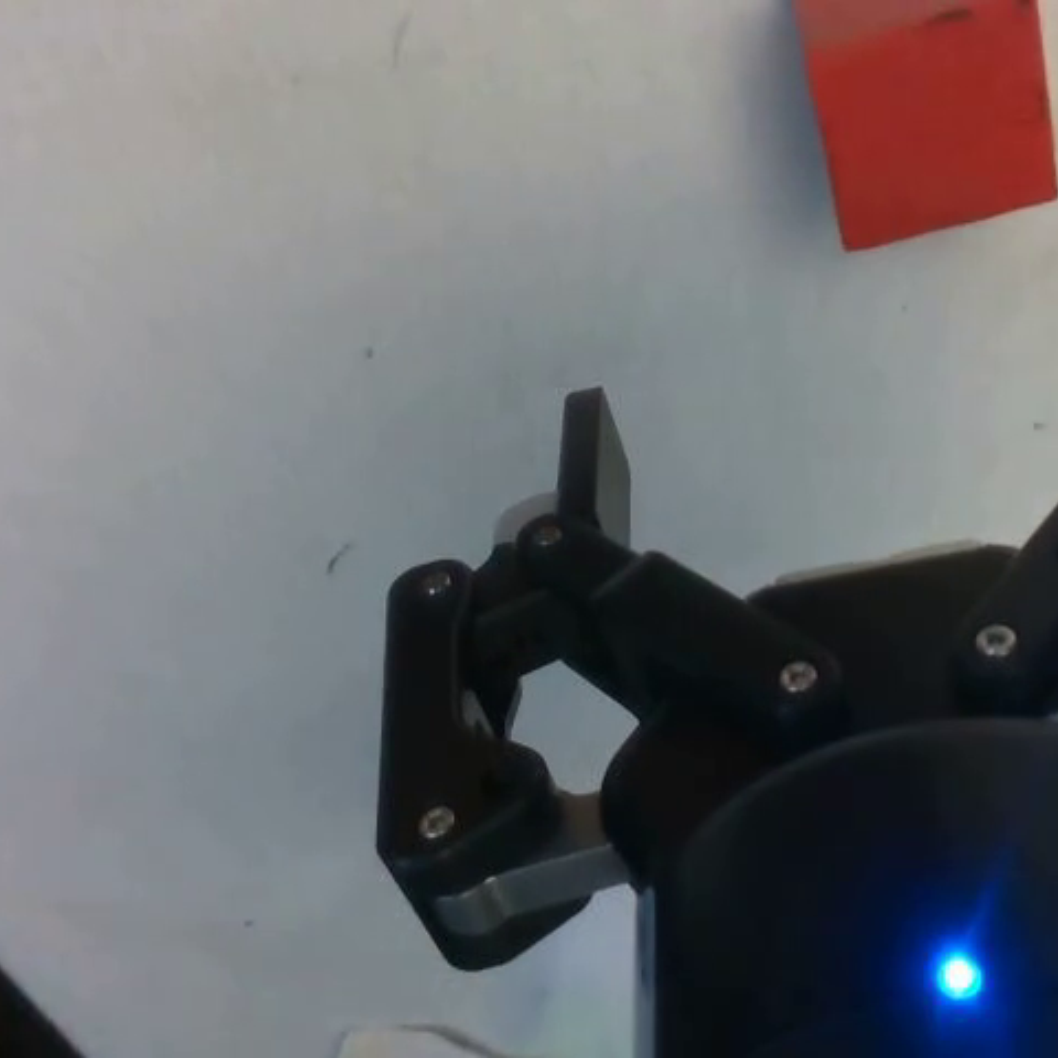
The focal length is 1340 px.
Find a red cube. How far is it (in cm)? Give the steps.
Location: (929, 115)
Edges: (818, 127), (1045, 84)
Size in the image = sqrt((1045 - 818)^2 + (127 - 84)^2) = 231 px
Real size: about 4.8 cm
Distance from the camera = focal length * real size / size in the image = 1340 * 4.8 / 231 = 27.8 cm
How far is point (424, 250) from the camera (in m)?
0.363
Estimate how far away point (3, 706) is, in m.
0.485
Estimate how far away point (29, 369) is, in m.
0.391
